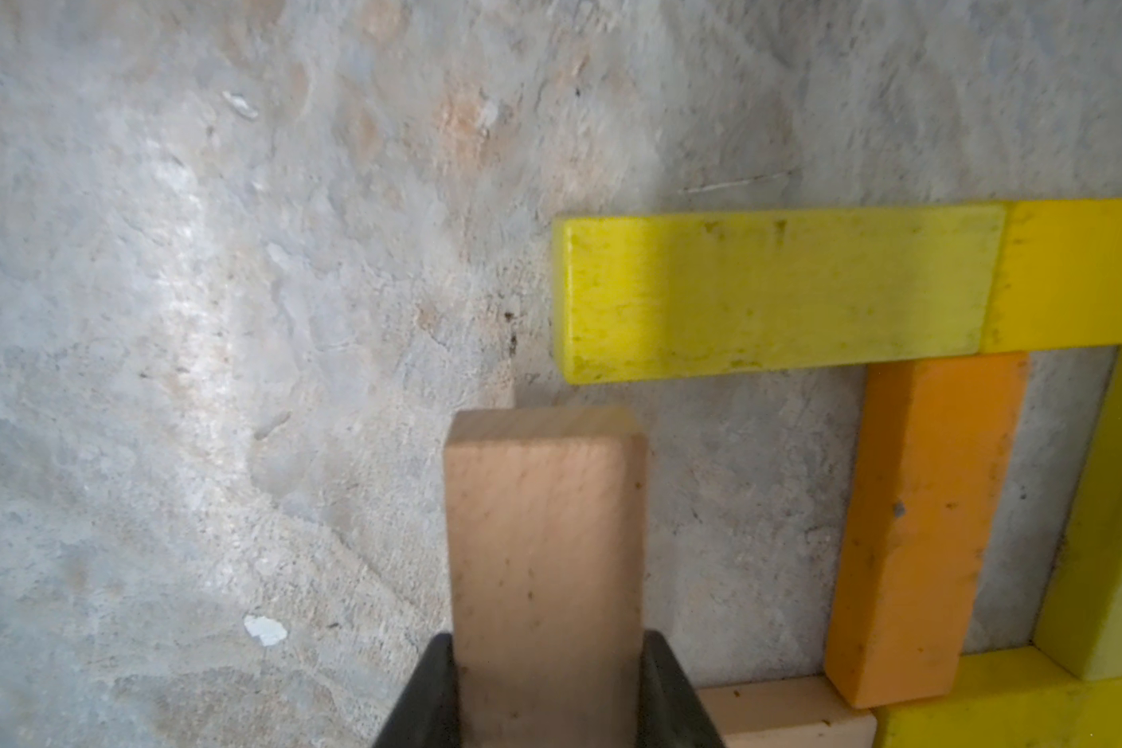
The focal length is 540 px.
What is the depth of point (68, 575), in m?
0.114
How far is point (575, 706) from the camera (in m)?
0.084
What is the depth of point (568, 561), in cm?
7.9
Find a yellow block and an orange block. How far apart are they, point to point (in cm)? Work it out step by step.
Yellow block: at (685, 294), depth ≈ 10.4 cm
Orange block: at (940, 407), depth ≈ 11.8 cm
Offset across the image ≈ 6.4 cm
Depth offset = 11.8 - 10.4 = 1.4 cm
Total distance = sqrt(offset across the image^2 + depth offset^2) = sqrt(6.4^2 + 1.4^2) = 6.6 cm
